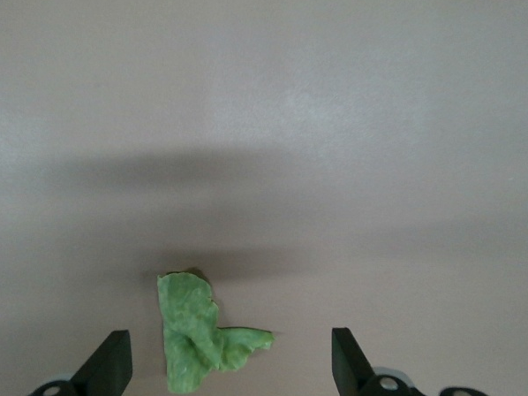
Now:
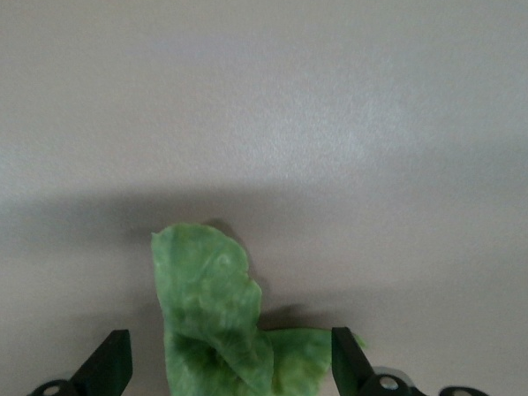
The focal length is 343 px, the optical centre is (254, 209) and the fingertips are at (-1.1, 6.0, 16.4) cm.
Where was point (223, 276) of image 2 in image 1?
[196, 300]
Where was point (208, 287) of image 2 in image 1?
[188, 307]
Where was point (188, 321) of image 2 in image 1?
[176, 324]
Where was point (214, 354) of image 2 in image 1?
[190, 341]
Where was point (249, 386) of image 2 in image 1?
[208, 359]
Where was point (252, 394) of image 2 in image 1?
[211, 363]
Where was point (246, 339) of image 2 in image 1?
[208, 334]
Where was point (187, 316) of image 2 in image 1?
[176, 321]
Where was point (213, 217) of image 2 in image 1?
[192, 266]
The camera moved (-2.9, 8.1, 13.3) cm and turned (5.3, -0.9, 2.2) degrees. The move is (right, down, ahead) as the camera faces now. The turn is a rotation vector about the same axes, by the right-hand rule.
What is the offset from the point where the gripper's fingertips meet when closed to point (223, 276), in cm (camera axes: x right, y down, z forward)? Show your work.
In image 1: (196, 300)
Lens distortion: small
Without the rotation = (196, 300) rotated by (-5.3, 0.9, -2.2) degrees = (204, 337)
Shift in y = 337 − 276 = 61 px
Pixels from centre = 337 − 209 = 128 px
Depth = (focal length × move down − pixels from centre × move ahead) / shift = (343 × 8.1 − 128 × 13.3) / 61 = (2778.3 − 1702.4) / 61 = 1075.9 / 61 = 17.6 cm
Right of the camera = (x − centre x) × depth / focal length = (223 − 254) × 17.6 / 343 = -1.6 cm
Down from the camera = (y − centre y) × depth / focal length = (276 − 209) × 17.6 / 343 = 3.4 cm
From the fingertips = (right, down, depth) − fingertips = (-1.6, 3.4, 17.6) − (-1.1, 6.0, 16.4) = (-0.5, -2.6, 1.2) cm
Would closing now pinch that exact spot? no
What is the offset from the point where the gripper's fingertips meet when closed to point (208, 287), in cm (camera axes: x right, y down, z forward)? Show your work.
In image 1: (188, 307)
Lens distortion: small
Without the rotation = (188, 307) rotated by (-5.3, 0.9, -2.2) degrees = (196, 344)
Shift in y = 344 − 287 = 57 px
Pixels from centre = 344 − 209 = 135 px
Depth = (focal length × move down − pixels from centre × move ahead) / shift = (343 × 8.1 − 135 × 13.3) / 57 = (2778.3 − 1795.5) / 57 = 982.8 / 57 = 17.2 cm
Right of the camera = (x − centre x) × depth / focal length = (208 − 254) × 17.2 / 343 = -2.3 cm
Down from the camera = (y − centre y) × depth / focal length = (287 − 209) × 17.2 / 343 = 3.9 cm
From the fingertips = (right, down, depth) − fingertips = (-2.3, 3.9, 17.2) − (-1.1, 6.0, 16.4) = (-1.2, -2.1, 0.8) cm
Would closing now pinch that exact spot? no
